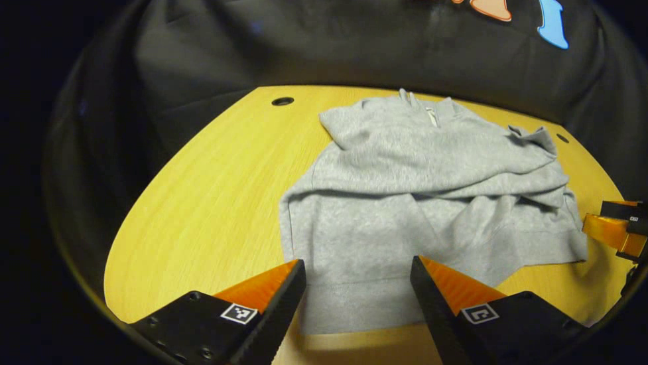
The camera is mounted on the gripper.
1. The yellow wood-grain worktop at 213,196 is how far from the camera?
About 24.8 cm
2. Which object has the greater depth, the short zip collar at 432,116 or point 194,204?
The short zip collar at 432,116
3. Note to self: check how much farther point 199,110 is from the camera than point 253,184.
About 30.4 cm
